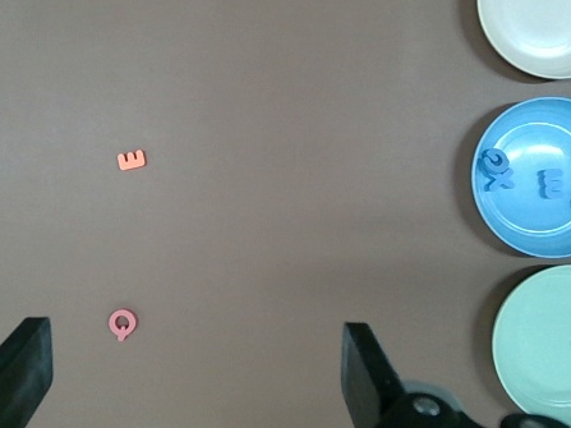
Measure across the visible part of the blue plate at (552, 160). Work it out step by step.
True size ~ 19.7 cm
Opposite edges: (551, 97), (551, 257)
Apparent size = 257 - 97 = 160 px
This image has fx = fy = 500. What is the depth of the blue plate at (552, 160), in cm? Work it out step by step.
Depth = focal length * true size / apparent size = 500 * 19.7 / 160 = 61.6 cm
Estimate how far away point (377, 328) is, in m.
0.622
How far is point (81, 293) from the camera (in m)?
0.622
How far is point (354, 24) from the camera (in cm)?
63.3
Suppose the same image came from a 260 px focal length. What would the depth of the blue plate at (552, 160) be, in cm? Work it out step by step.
Depth = focal length * true size / apparent size = 260 * 19.7 / 160 = 32.0 cm
